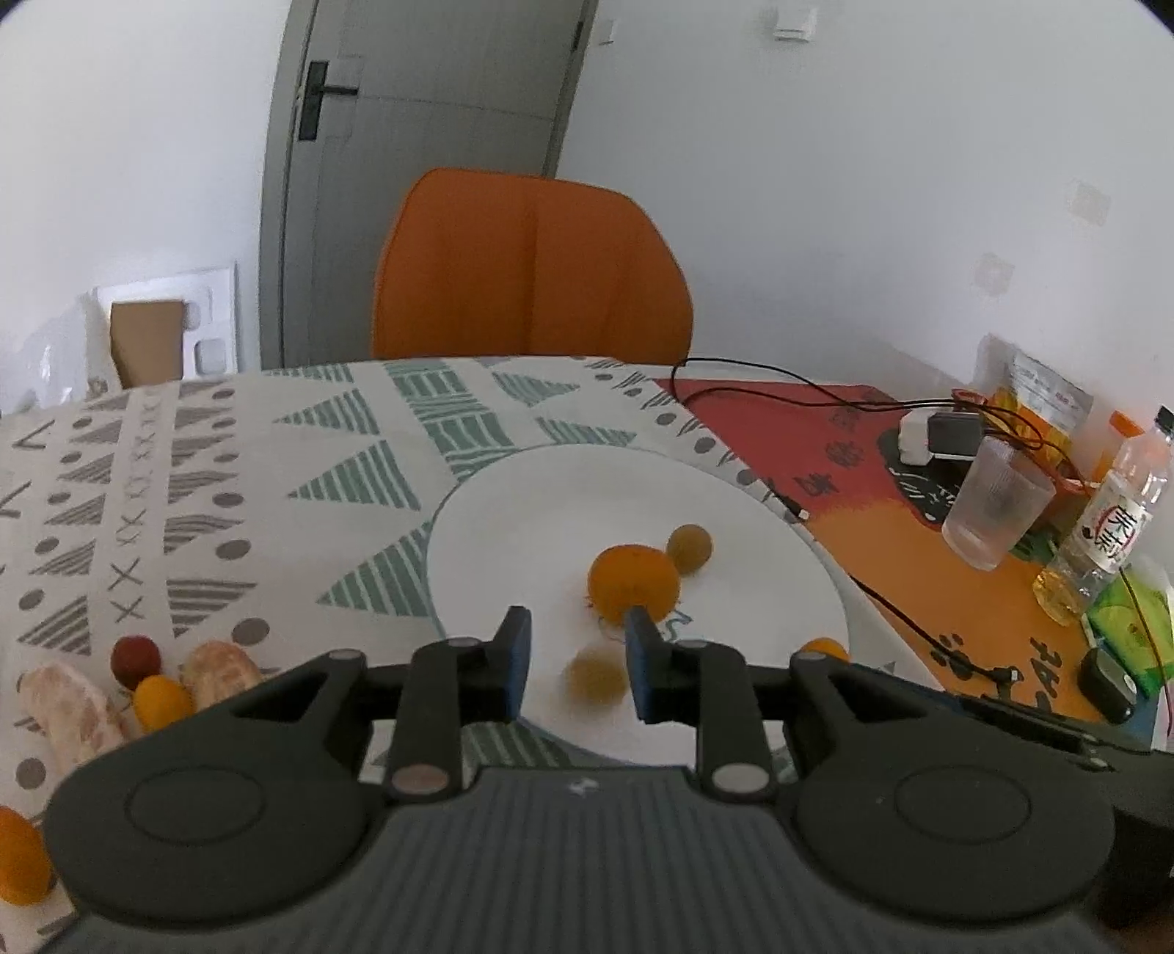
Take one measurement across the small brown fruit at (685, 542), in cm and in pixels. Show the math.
Physical size ≈ 2.6 cm
Endpoints: (674, 529), (704, 565)
Size in pixels = √((704 - 674)² + (565 - 529)²) = 47 px
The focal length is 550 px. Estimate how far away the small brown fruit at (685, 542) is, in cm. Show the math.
Distance from the camera = focal length · physical size / size in pixels = 550 · 2.6 / 47 = 30.4 cm
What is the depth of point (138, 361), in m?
1.134
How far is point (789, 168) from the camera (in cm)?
84.0
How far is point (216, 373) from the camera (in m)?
1.323
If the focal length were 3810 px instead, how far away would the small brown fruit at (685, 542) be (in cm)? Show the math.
Distance from the camera = focal length · physical size / size in pixels = 3810 · 2.6 / 47 = 210.8 cm
